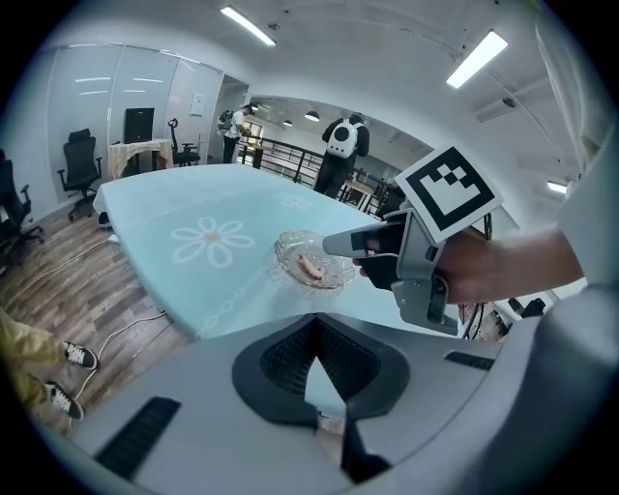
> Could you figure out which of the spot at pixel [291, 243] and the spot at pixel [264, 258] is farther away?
the spot at pixel [291, 243]
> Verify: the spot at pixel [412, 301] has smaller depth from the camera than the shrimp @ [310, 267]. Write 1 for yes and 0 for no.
1
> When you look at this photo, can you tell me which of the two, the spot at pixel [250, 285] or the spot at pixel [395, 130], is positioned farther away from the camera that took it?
the spot at pixel [395, 130]
